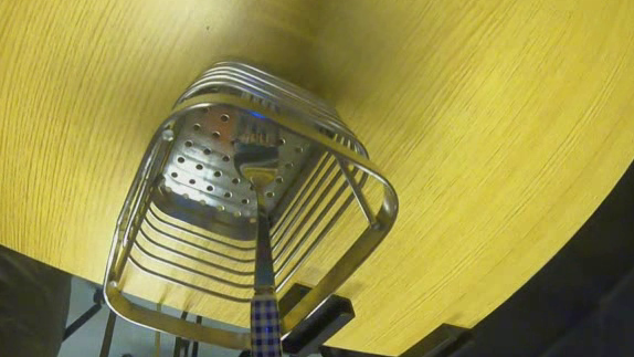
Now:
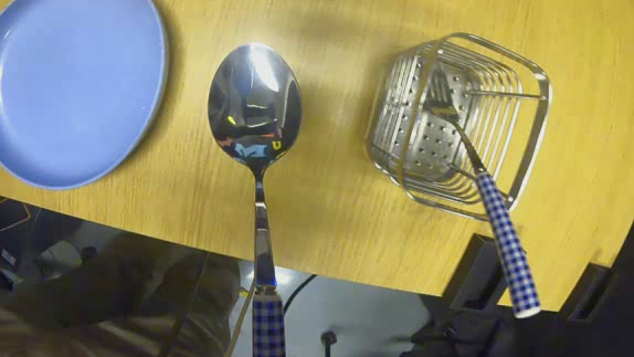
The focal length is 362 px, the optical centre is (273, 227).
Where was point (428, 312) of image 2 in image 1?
hidden
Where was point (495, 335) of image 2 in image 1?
hidden
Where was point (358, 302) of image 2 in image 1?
hidden
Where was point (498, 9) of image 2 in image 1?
[431, 13]
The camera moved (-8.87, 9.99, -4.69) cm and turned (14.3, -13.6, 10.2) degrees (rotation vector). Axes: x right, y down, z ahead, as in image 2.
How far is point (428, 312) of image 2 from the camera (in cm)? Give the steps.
In image 1: hidden, so can't triangulate
Estimated depth: about 116.2 cm
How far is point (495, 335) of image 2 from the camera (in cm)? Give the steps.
In image 1: hidden, so can't triangulate
Estimated depth: about 99.8 cm
